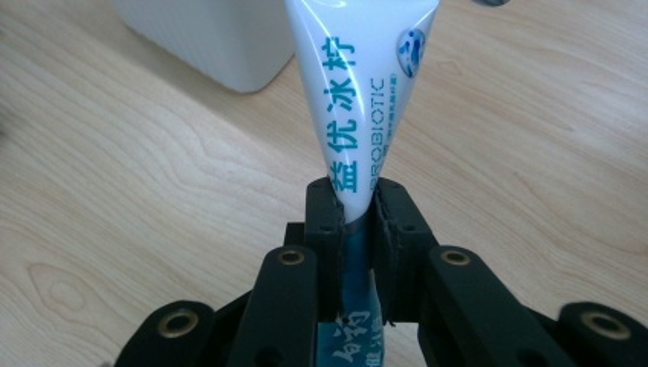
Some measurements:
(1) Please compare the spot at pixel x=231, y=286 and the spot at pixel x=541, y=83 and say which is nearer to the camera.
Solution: spot at pixel x=231, y=286
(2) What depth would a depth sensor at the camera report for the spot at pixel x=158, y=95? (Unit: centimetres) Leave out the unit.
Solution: 24.6
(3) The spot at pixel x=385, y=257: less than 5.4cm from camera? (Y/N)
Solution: N
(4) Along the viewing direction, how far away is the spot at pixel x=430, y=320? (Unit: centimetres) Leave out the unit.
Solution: 7.0
